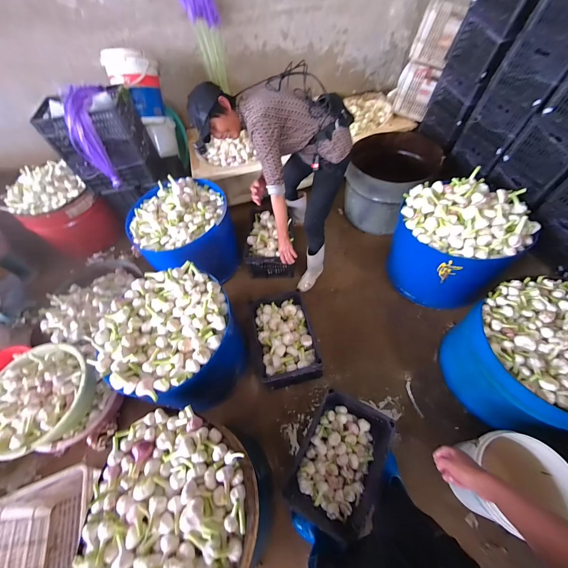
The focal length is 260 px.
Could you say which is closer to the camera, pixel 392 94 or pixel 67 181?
pixel 67 181

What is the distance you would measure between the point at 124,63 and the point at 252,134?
1104 mm

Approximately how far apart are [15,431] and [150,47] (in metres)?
2.219

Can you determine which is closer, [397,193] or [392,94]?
[397,193]

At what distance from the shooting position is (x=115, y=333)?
1093 millimetres

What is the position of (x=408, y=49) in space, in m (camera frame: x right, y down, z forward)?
(0.977, -1.844, 2.077)

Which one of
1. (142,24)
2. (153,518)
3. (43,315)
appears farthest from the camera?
(142,24)

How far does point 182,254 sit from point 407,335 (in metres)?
1.390

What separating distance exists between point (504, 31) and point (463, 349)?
1.526 m

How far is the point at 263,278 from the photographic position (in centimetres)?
177.8

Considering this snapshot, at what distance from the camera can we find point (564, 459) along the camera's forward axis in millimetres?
879

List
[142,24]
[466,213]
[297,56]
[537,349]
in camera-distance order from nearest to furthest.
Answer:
[537,349]
[466,213]
[142,24]
[297,56]

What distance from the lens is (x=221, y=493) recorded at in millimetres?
800

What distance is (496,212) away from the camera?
1.271m

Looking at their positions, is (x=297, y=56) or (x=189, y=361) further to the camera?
(x=297, y=56)

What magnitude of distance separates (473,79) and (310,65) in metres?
1.164

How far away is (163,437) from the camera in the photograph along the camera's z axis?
2.949ft

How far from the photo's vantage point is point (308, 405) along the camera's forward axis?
1346 millimetres

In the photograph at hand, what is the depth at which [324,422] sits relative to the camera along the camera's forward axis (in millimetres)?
1216

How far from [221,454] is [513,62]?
2129 mm

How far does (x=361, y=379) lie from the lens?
63.01 inches

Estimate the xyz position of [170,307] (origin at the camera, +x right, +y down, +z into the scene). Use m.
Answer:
(-0.505, 0.104, 1.179)

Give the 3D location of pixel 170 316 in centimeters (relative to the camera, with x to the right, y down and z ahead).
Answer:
(-49.0, 13.9, 114.4)
